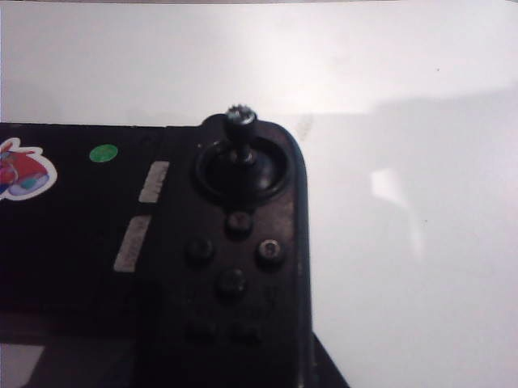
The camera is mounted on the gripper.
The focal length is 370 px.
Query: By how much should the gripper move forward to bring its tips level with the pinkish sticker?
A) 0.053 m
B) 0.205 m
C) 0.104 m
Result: A
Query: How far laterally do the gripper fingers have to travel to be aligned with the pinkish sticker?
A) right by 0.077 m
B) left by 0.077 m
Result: B
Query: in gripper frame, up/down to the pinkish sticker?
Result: up by 0.018 m
